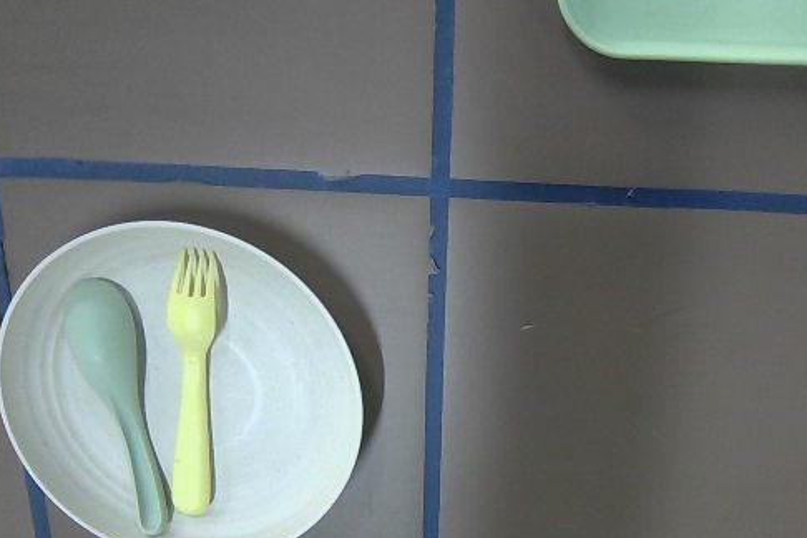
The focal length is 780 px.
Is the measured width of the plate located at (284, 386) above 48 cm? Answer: no
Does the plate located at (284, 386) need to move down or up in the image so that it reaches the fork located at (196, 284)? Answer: up
